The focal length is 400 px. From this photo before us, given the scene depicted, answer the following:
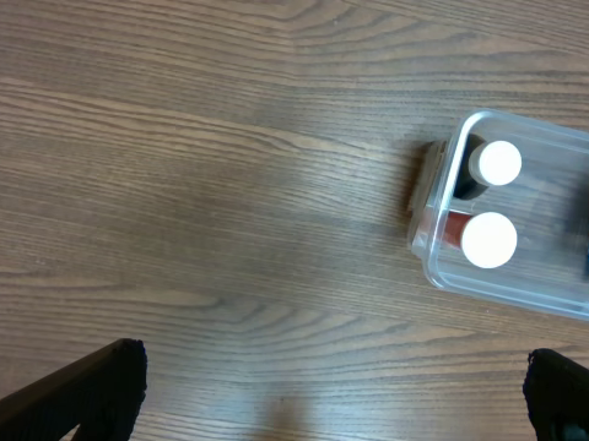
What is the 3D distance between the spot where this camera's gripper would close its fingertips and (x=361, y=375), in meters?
0.318

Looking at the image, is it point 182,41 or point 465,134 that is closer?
point 465,134

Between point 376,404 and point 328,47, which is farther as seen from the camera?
point 376,404

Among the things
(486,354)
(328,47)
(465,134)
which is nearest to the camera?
(465,134)

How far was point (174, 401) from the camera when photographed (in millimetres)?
388

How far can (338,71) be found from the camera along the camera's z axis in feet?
1.181

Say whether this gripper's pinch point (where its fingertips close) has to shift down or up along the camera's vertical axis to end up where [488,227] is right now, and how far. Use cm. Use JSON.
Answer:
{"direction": "up", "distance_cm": 3.0}

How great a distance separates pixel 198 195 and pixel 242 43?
5.55 inches

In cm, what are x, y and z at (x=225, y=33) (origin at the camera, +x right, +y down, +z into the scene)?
(-6.0, -16.5, 35.8)

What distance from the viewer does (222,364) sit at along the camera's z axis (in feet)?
1.261

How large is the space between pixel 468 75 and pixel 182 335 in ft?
1.186

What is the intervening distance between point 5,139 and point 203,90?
175mm

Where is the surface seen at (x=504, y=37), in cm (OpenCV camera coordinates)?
(19.8, -17.3, 35.5)

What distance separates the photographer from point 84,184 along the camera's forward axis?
0.371m

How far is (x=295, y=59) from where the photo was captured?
1.180 ft

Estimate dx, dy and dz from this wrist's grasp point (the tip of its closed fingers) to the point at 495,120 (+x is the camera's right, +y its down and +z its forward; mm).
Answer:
(134, -105, 176)

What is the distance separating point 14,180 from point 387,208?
13.08 inches

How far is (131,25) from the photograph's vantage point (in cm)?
35.9

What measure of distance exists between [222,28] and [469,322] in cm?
36.0

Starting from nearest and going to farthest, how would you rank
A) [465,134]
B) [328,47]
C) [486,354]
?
[465,134] → [328,47] → [486,354]

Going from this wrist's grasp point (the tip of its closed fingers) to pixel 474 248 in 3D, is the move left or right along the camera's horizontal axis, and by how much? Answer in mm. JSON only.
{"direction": "right", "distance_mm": 101}

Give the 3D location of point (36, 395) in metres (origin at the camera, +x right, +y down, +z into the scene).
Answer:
(-0.042, 0.029, 0.069)

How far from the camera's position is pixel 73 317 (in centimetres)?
38.2

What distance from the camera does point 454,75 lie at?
0.359m

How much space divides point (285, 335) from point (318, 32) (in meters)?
0.281

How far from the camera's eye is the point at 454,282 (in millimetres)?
297

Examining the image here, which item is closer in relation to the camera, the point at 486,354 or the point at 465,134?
the point at 465,134
